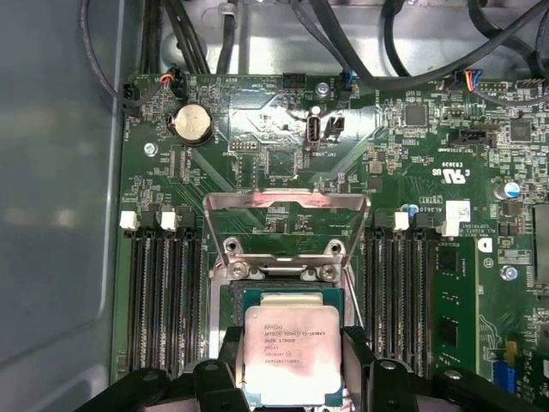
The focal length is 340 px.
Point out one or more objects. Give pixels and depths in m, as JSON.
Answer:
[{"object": "cpu cover", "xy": [287, 200], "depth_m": 0.185}]

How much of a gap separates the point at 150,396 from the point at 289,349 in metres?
0.072

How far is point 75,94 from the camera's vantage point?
0.149 meters

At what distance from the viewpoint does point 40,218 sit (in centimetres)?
12.9

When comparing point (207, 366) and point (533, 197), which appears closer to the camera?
point (207, 366)

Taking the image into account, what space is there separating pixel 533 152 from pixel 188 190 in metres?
0.191

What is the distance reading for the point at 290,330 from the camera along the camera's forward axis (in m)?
0.154

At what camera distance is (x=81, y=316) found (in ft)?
0.514

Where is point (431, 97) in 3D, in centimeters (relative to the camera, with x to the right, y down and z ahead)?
(8.9, -6.3, 18.9)

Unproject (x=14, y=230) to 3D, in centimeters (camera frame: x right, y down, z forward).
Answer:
(-8.9, 0.7, 11.6)

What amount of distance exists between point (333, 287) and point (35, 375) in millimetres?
126

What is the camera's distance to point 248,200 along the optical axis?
181 millimetres

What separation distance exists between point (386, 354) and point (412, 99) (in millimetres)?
139

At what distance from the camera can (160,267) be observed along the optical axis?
0.181 metres

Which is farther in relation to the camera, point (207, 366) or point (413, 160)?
point (413, 160)

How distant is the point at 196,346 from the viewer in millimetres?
178

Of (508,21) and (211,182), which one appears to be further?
(508,21)

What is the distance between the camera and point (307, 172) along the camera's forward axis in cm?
18.6
